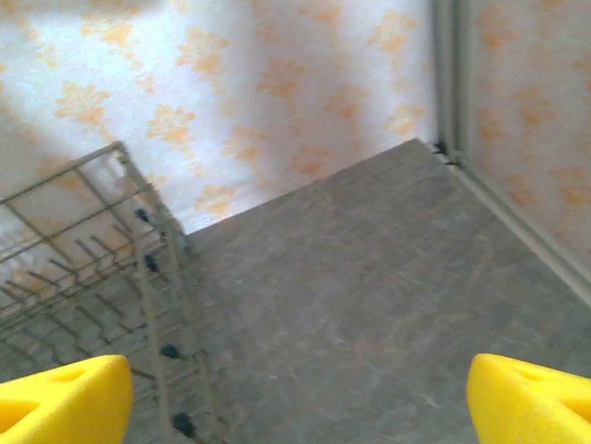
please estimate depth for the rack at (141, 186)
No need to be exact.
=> Depth: 20 inches.
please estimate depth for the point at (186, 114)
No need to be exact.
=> Depth: 19 inches.
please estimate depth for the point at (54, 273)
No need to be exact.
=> Depth: 22 inches.
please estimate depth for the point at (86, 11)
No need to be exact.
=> Depth: 15 inches.
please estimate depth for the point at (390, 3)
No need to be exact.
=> Depth: 18 inches.
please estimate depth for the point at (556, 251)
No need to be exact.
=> Depth: 17 inches.
